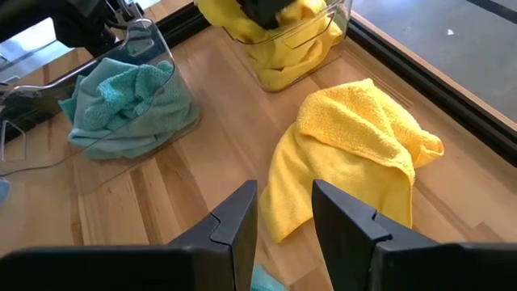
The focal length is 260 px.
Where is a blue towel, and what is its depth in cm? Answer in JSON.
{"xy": [130, 106], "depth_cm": 35.2}
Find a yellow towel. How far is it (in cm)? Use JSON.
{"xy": [356, 145], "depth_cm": 30.8}
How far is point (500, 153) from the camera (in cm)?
28.7
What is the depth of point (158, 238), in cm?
33.4
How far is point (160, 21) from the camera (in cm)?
54.2
